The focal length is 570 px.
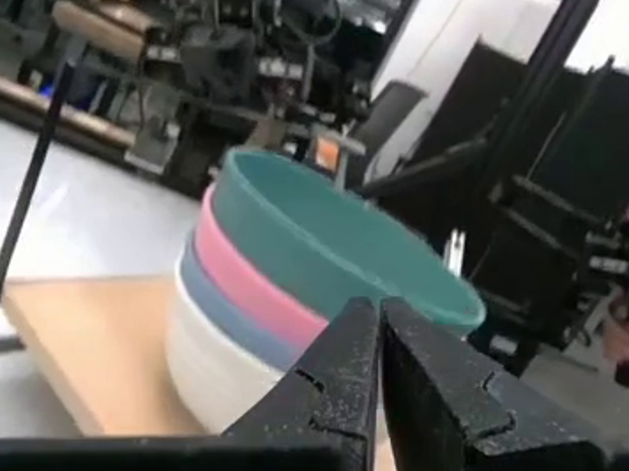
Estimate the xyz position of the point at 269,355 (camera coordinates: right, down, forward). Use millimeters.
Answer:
(-19, 51, 245)

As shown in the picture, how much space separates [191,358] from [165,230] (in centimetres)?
39.2

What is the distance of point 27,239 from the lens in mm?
483

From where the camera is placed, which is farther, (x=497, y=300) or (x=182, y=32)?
(x=497, y=300)

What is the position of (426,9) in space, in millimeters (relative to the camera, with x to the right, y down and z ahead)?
(800, -1612, 4019)

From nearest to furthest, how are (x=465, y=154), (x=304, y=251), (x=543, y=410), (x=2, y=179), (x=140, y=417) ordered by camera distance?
(x=543, y=410) → (x=304, y=251) → (x=140, y=417) → (x=2, y=179) → (x=465, y=154)

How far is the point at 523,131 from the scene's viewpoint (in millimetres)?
823

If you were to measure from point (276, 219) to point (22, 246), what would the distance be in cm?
32.4

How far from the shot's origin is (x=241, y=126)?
742 millimetres

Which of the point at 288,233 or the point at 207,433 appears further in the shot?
the point at 207,433

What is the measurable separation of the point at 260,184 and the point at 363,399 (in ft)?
0.860

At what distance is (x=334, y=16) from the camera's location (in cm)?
65.8

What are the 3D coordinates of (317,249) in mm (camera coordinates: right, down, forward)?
(1, 6, 232)

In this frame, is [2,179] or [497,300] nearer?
[2,179]

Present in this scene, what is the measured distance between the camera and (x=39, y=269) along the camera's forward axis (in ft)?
1.484

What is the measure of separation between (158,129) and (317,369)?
0.745 m

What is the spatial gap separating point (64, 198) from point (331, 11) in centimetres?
35.8

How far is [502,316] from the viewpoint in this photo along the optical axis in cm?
91.0

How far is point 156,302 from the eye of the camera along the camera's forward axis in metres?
0.396

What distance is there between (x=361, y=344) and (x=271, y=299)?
0.160 metres

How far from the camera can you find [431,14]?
4.018 meters

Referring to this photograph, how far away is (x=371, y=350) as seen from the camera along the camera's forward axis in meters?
0.081

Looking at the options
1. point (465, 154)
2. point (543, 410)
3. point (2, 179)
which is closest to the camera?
point (543, 410)
